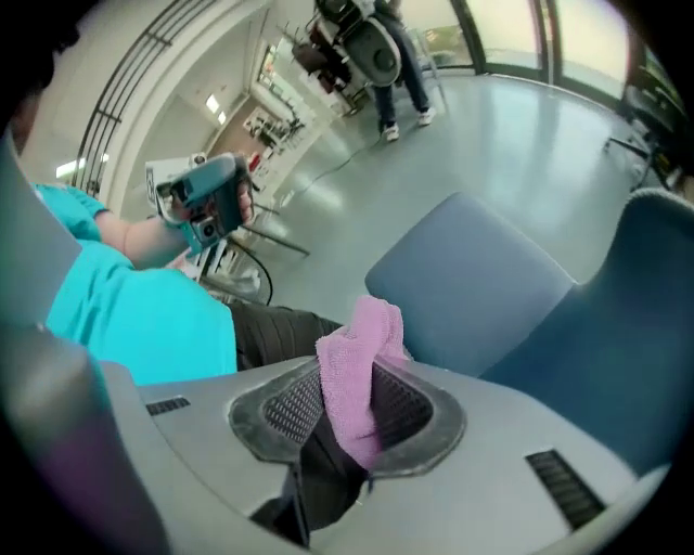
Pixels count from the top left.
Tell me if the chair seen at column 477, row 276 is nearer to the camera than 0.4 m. yes
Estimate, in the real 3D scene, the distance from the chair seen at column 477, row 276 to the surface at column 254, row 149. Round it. approximately 5.5 m
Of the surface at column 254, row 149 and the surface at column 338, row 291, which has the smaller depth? the surface at column 338, row 291
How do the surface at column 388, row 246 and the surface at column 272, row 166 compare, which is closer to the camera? the surface at column 388, row 246
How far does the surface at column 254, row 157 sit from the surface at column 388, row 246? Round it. approximately 4.8 m
